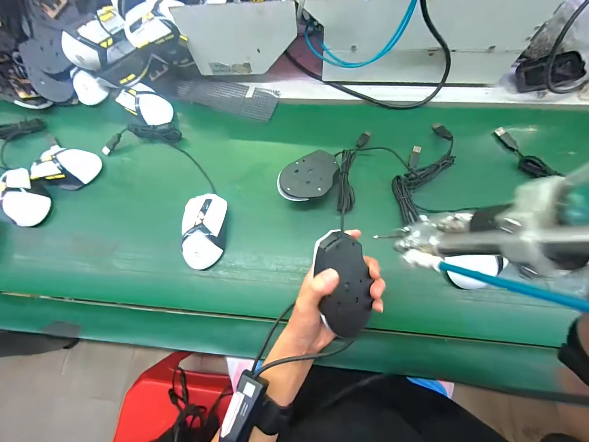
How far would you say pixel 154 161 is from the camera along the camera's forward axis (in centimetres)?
48.1

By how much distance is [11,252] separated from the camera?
1.508 feet

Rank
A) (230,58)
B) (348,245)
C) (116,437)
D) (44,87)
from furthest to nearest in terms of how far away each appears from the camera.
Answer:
(116,437) > (44,87) > (230,58) > (348,245)

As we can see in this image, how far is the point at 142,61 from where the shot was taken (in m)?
0.496

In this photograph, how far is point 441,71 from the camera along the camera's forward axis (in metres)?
0.453

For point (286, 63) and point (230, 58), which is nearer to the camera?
point (230, 58)

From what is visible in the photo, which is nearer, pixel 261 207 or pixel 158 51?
pixel 261 207

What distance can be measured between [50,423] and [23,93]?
1.508 m

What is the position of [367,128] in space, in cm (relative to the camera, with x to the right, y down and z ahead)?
(15.2, -19.4, 52.5)

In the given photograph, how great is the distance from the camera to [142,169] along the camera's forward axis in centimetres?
47.9

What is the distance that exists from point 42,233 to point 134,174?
0.641ft

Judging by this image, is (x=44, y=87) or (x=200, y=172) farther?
(x=44, y=87)

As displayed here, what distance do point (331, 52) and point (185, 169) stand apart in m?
0.335

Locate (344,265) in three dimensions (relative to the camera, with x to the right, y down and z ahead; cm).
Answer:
(5.7, 5.1, 28.6)

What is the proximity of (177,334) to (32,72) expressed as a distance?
60.8 centimetres

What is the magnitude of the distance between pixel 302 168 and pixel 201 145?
218 mm

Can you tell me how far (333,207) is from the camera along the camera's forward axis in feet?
1.336

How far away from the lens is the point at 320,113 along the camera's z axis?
514 millimetres

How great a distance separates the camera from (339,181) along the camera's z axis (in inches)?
16.02

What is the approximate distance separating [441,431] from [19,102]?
3.060 feet

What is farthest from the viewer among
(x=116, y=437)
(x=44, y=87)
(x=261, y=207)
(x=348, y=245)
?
(x=116, y=437)

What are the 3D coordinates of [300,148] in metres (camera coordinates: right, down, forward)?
(0.011, -0.136, 0.469)

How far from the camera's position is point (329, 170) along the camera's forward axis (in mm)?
411
